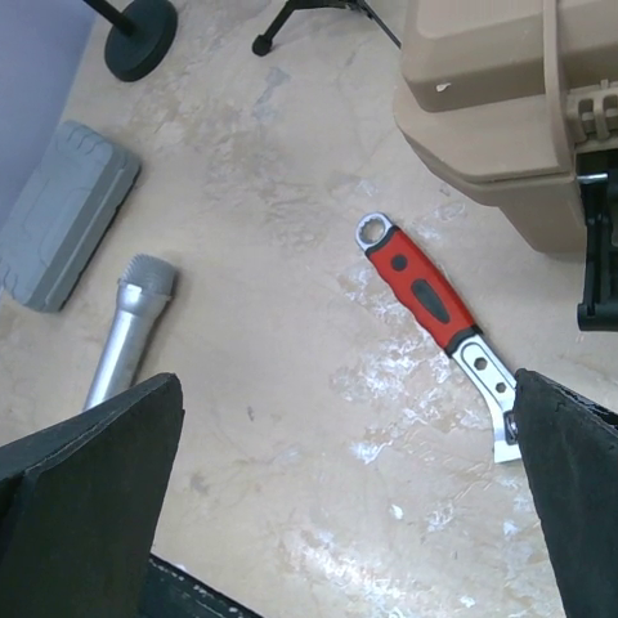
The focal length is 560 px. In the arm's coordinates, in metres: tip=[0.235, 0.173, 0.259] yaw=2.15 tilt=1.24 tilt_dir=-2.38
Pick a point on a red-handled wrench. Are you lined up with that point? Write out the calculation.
Red-handled wrench: pixel (438, 310)
Going straight down, the gripper lands at: (537, 486)
Gap right in the image ≈ -0.047 m
Gap up in the image ≈ 0.118 m
Image right, in the arm's axes = (cos(yaw), sin(yaw)) = (cos(2.15), sin(2.15)) = (-0.547, 0.837)
Image up, in the arm's axes = (-sin(yaw), cos(yaw)) = (-0.837, -0.547)
Move = gap right · image right + gap up · image up = -0.047 · (-0.547, 0.837) + 0.118 · (-0.837, -0.547) = (-0.073, -0.104) m
Goal = tip + move = (0.235, 0.173) + (-0.073, -0.104) = (0.162, 0.069) m
Distance to move = √((-0.073)² + (-0.104)²) = 0.127 m
Lined up (within 0.02 m)? 0.127 ≥ 0.02, so no
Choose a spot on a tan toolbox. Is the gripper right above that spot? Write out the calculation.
Tan toolbox: pixel (617, 90)
Going straight down, the gripper lands at: (537, 486)
Gap right in the image ≈ 0.082 m
Gap up in the image ≈ 0.104 m
Image right, in the arm's axes = (cos(yaw), sin(yaw)) = (cos(2.15), sin(2.15)) = (-0.547, 0.837)
Image up, in the arm's axes = (-sin(yaw), cos(yaw)) = (-0.837, -0.547)
Move = gap right · image right + gap up · image up = 0.082 · (-0.547, 0.837) + 0.104 · (-0.837, -0.547) = (-0.132, 0.012) m
Goal = tip + move = (0.235, 0.173) + (-0.132, 0.012) = (0.103, 0.185) m
Distance to move = √((-0.132)² + 0.012²) = 0.133 m
Lined up (within 0.02 m)? 0.133 ≥ 0.02, so no
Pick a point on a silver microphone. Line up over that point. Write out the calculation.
Silver microphone: pixel (126, 328)
Going straight down, the gripper lands at: (537, 486)
Gap right in the image ≈ -0.340 m
Gap up in the image ≈ 0.152 m
Image right, in the arm's axes = (cos(yaw), sin(yaw)) = (cos(2.15), sin(2.15)) = (-0.547, 0.837)
Image up, in the arm's axes = (-sin(yaw), cos(yaw)) = (-0.837, -0.547)
Move = gap right · image right + gap up · image up = -0.340 · (-0.547, 0.837) + 0.152 · (-0.837, -0.547) = (0.059, -0.368) m
Goal = tip + move = (0.235, 0.173) + (0.059, -0.368) = (0.294, -0.195) m
Distance to move = √(0.059² + (-0.368)²) = 0.373 m
Already lined up (within 0.02 m)? 0.373 ≥ 0.02, so no
